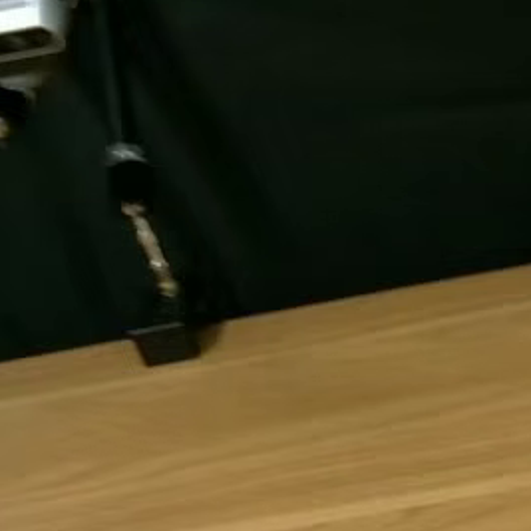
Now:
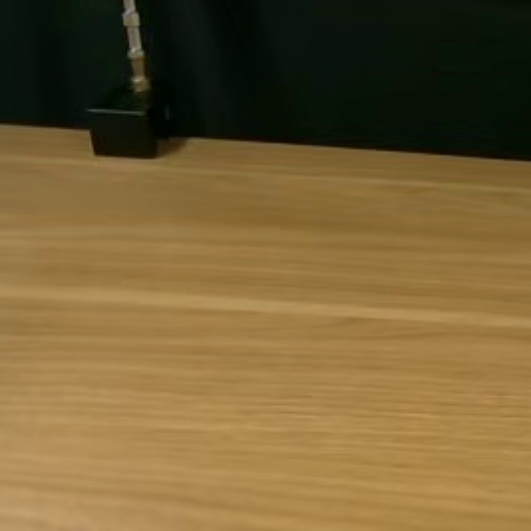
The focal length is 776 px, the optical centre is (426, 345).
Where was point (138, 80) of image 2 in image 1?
[167, 286]
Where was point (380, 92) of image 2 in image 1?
[387, 221]
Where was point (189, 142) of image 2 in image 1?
[227, 327]
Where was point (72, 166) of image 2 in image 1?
[129, 387]
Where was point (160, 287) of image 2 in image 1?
[236, 515]
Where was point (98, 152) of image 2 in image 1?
[148, 363]
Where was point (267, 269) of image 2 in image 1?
[326, 468]
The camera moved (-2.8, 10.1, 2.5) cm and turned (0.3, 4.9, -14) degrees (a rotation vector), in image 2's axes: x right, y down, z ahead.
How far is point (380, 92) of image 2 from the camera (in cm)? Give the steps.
Match in image 1: (387, 221)
Lens distortion: small
With the camera's turn undone = (387, 221) rotated by (-0.3, -4.9, 14) degrees = (352, 210)
Parallax in y = 210 - 92 = 118 px
Pixels from centre = 210 - 345 = -135 px
Depth = (focal length * move down - pixels from centre * move ahead) / parallax = (776 * 10.1 - (-135) * 2.5) / 118 = (7837.6 - (-337.5)) / 118 = 8175.1 / 118 = 69.3 cm
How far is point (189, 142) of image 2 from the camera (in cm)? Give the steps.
Match in image 1: (227, 327)
Lens distortion: small
With the camera's turn undone = (227, 327) rotated by (-0.3, -4.9, 14) degrees = (165, 274)
Parallax in y = 274 - 142 = 132 px
Pixels from centre = 274 - 345 = -71 px
Depth = (focal length * move down - pixels from centre * move ahead) / parallax = (776 * 10.1 - (-71) * 2.5) / 132 = (7837.6 - (-177.5)) / 132 = 8015.1 / 132 = 60.7 cm
